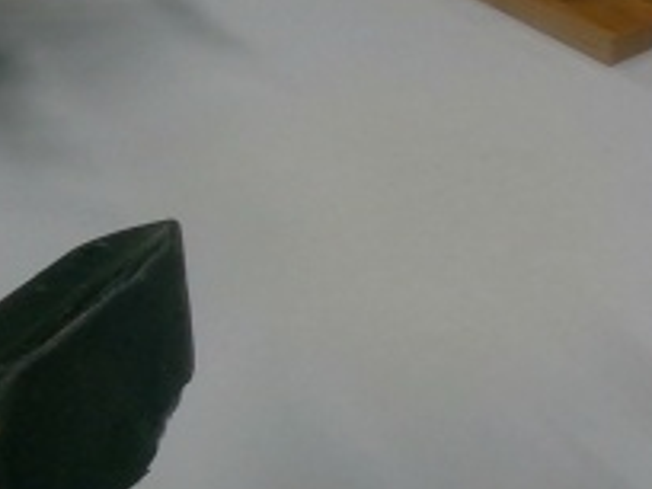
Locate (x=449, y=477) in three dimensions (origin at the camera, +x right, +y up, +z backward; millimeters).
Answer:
(30, -56, -168)

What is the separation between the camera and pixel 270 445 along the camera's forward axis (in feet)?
0.592

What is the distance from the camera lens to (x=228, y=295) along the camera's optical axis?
22.1 centimetres

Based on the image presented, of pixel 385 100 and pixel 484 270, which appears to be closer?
pixel 484 270

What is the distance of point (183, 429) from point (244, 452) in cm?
1.8

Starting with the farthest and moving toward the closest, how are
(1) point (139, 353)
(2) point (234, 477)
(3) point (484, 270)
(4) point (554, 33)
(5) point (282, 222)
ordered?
(4) point (554, 33)
(5) point (282, 222)
(3) point (484, 270)
(2) point (234, 477)
(1) point (139, 353)

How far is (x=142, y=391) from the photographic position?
0.262 feet

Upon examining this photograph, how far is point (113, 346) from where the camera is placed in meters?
0.075

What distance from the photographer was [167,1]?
15.51 inches

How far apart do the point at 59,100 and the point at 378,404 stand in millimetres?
211

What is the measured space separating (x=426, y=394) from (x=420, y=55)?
0.194 metres

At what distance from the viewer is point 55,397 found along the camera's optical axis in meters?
0.068

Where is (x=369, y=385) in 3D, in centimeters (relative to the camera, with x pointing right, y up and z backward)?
(1.2, -3.8, -19.0)

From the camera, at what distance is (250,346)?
20.5 cm

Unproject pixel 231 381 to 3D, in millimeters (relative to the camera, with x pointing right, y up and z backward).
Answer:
(-24, -37, -196)

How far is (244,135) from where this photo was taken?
28.8 centimetres

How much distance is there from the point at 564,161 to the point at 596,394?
10.8 cm

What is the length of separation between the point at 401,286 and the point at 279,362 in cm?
4.4

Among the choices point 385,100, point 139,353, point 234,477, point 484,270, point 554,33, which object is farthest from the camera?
point 554,33

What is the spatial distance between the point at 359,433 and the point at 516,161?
0.425ft

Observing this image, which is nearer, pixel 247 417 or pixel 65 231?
pixel 247 417

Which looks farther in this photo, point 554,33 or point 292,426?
point 554,33

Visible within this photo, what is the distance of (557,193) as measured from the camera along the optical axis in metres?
0.243
